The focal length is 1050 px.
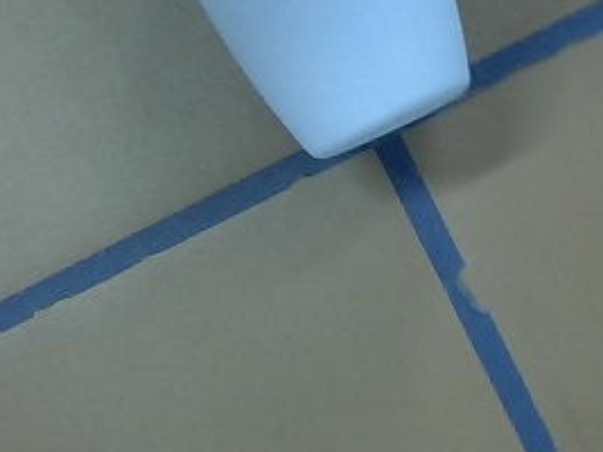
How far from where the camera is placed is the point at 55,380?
36.9 centimetres

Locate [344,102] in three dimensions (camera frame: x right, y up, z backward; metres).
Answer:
(0.012, 0.034, -0.292)

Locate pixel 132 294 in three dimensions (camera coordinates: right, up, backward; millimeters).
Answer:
(-56, -23, -363)

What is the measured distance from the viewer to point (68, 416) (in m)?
0.368

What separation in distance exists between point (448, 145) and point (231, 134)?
0.236ft

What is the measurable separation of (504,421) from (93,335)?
0.141 metres

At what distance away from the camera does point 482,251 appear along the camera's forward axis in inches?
13.36

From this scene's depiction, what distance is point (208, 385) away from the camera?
358 millimetres

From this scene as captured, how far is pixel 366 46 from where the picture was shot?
0.940 feet

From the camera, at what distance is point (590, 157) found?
1.090ft

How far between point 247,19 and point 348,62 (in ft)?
0.101

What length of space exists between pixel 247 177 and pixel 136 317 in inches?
2.38

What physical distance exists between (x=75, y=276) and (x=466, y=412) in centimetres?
13.9

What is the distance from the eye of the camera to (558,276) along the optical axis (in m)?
0.334

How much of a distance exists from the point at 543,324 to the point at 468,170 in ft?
0.183

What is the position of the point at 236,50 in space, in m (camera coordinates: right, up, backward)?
(-0.018, 0.050, -0.307)

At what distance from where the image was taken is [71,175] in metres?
0.367

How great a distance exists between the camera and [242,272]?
356 millimetres
